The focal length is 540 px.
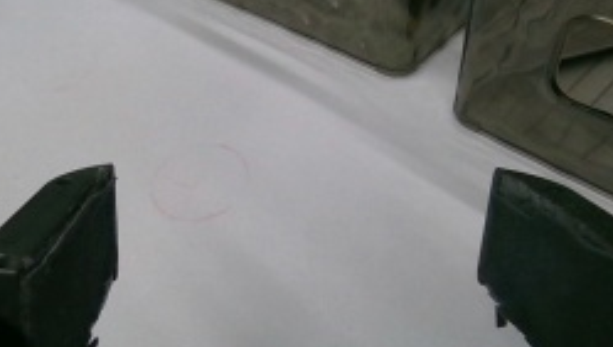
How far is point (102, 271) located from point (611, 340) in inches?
2.87

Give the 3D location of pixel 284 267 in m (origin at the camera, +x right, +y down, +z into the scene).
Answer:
(-0.008, 0.031, 0.181)

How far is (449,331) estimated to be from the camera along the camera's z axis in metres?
0.162

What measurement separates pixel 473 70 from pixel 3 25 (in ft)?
0.883

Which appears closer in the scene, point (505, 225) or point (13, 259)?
point (13, 259)

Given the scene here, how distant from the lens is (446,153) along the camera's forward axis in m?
0.208

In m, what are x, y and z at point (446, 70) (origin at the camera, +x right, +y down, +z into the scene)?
(0.060, -0.045, 0.240)

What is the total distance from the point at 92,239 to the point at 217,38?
0.685 ft

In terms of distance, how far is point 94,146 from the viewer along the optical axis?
0.227m

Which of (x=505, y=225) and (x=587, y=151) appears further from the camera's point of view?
(x=587, y=151)

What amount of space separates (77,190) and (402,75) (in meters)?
0.181

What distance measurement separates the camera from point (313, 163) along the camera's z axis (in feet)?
0.689

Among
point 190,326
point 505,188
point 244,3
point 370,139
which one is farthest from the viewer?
point 244,3

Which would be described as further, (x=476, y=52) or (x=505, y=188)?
(x=476, y=52)

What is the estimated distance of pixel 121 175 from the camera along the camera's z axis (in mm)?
214

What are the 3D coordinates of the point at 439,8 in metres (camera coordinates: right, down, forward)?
(0.055, -0.069, 0.229)

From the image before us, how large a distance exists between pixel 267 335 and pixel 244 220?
0.045 metres

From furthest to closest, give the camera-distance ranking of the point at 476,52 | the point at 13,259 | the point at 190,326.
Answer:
the point at 476,52 → the point at 190,326 → the point at 13,259

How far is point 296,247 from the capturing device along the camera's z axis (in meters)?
0.186

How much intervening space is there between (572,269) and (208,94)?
190 mm

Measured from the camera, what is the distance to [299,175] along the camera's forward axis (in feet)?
0.679

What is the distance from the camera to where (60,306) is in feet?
0.226

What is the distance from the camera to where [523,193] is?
0.091m
